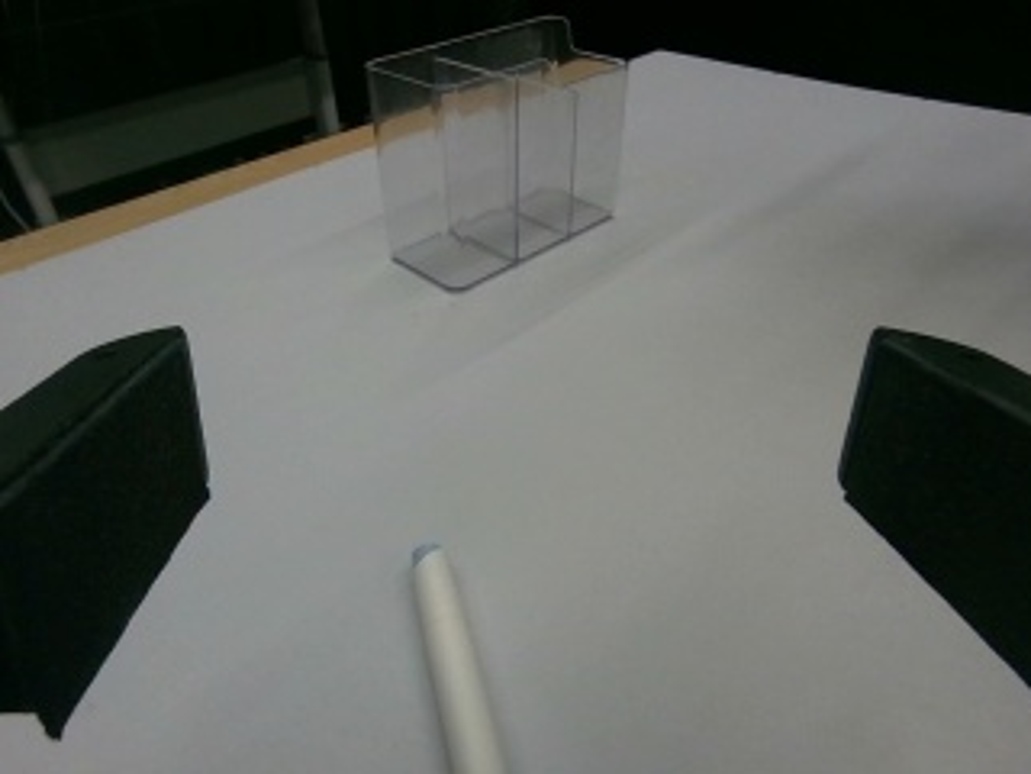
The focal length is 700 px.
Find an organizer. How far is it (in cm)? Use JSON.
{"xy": [494, 104], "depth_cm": 31.8}
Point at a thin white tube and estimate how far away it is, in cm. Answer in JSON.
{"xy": [455, 678], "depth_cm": 18.8}
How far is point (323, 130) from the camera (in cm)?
187.7
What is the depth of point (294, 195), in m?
0.472
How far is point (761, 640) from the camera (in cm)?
20.2
